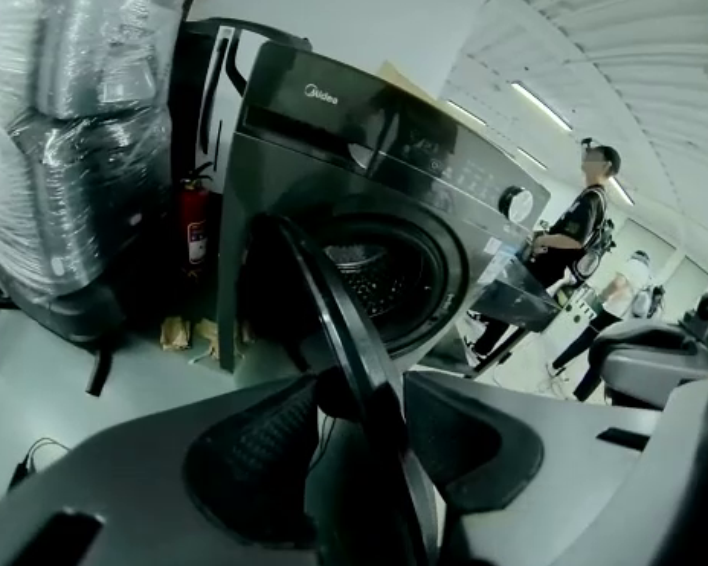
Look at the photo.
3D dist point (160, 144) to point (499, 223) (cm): 96
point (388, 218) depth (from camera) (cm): 36
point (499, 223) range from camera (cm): 38
